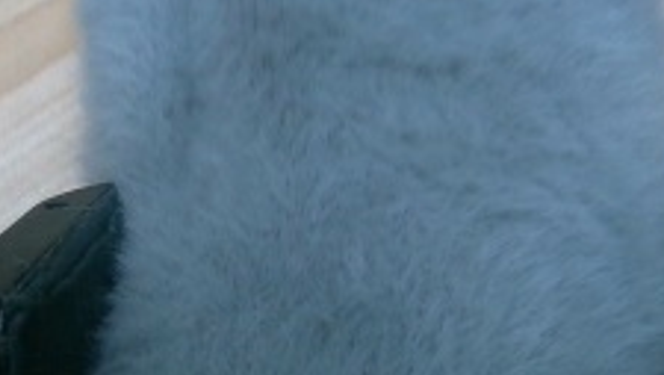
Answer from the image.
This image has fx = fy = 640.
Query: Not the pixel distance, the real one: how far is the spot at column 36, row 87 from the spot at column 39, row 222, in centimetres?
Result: 4.6 cm
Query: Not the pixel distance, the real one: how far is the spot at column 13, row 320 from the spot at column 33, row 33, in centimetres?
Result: 7.7 cm
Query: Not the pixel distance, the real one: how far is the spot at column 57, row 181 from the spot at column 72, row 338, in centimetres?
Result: 4.7 cm
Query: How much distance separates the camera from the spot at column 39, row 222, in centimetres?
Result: 8.7 cm
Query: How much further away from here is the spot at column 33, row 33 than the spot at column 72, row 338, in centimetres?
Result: 4.9 cm
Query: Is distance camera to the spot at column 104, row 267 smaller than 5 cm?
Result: No
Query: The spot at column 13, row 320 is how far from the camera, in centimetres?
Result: 6.7 cm
